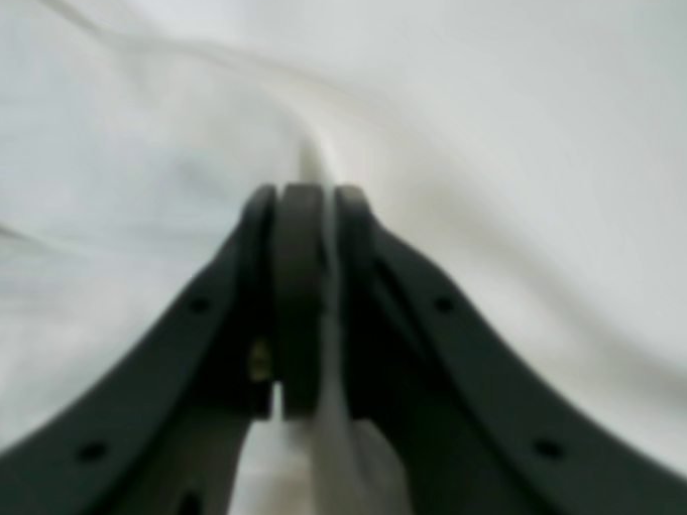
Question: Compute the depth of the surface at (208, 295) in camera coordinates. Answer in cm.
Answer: ~8.6 centimetres

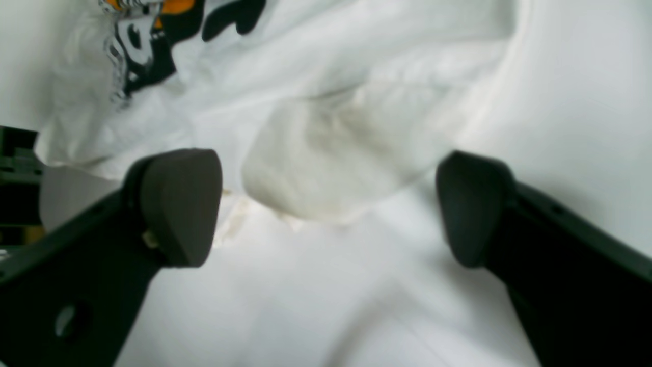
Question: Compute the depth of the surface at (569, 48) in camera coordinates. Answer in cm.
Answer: ~9.5 centimetres

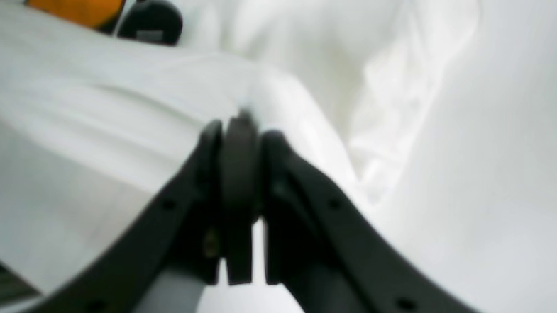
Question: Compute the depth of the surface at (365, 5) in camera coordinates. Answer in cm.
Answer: ~21.7 centimetres

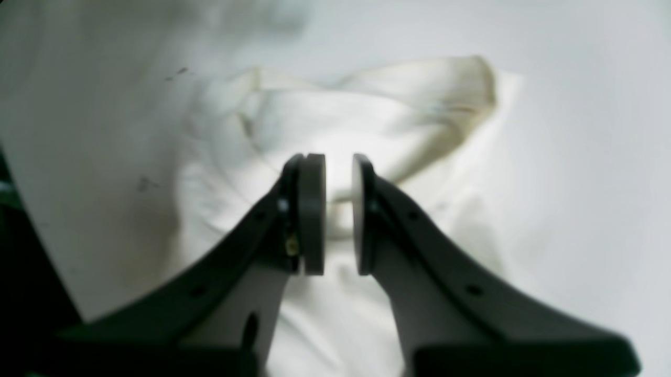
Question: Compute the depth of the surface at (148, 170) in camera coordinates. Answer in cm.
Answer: ~26.2 centimetres

